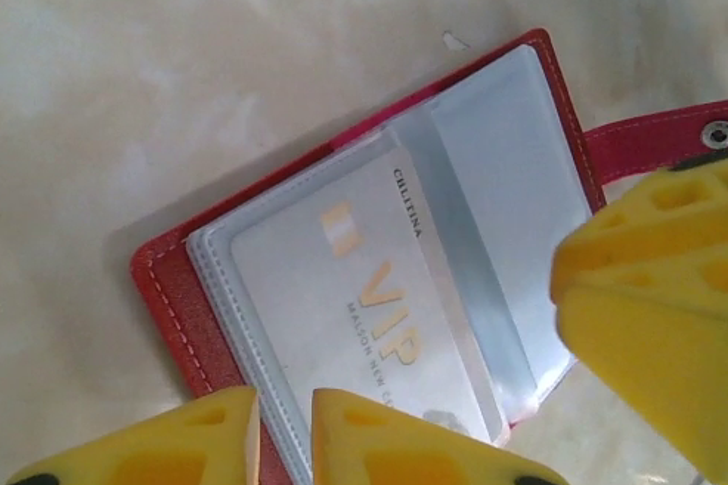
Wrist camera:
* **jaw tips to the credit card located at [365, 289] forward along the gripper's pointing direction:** 4.3 centimeters
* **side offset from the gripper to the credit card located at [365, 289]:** 1.8 centimeters right
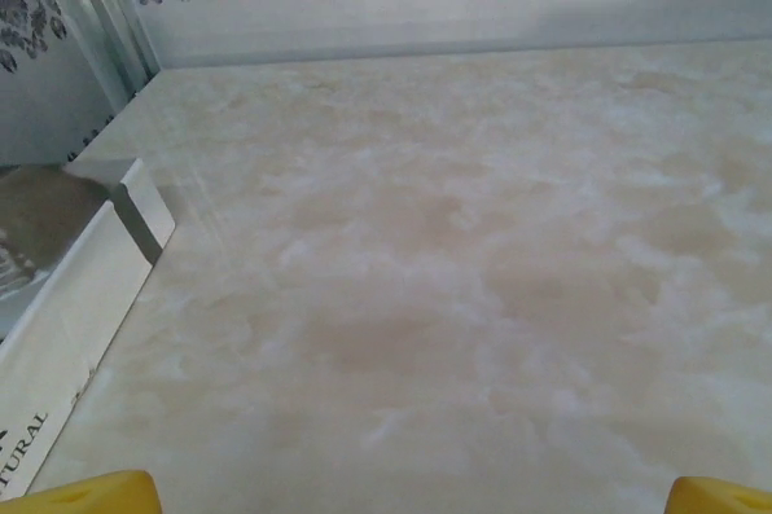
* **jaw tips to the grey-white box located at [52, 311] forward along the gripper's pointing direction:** 9.2 centimeters
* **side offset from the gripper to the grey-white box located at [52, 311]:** 12.8 centimeters left
